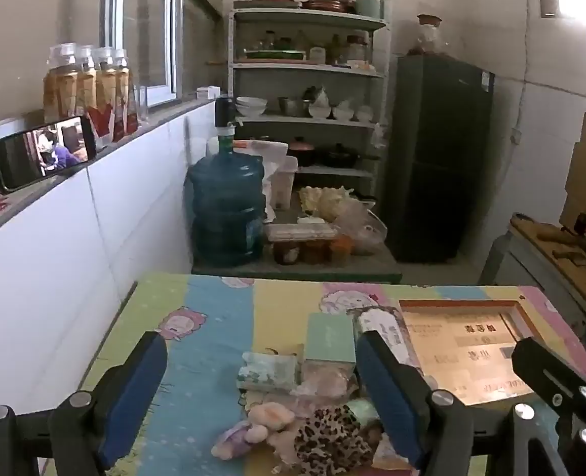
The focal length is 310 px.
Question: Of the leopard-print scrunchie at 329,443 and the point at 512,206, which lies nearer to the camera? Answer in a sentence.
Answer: The leopard-print scrunchie at 329,443 is in front.

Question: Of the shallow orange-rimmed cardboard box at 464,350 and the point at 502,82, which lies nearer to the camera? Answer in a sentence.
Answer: The shallow orange-rimmed cardboard box at 464,350 is in front.

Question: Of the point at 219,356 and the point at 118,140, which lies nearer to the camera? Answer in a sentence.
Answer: The point at 219,356 is in front.

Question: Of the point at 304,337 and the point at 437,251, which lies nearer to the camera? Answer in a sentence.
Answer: The point at 304,337 is in front.

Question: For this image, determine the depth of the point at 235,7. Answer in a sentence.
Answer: I'd say 59.3 in.

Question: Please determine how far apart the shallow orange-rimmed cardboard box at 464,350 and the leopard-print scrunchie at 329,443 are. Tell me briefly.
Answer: Just about 12.3 in.

